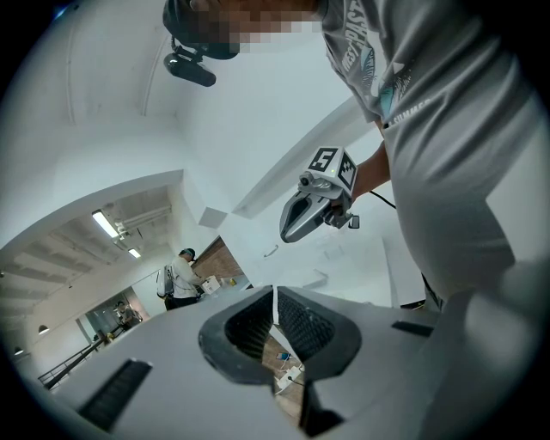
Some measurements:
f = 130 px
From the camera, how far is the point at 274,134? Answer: 65.3 centimetres.
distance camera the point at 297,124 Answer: 56.4 centimetres.
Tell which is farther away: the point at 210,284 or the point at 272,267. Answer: The point at 210,284.
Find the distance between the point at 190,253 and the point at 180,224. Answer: 117.0 centimetres.
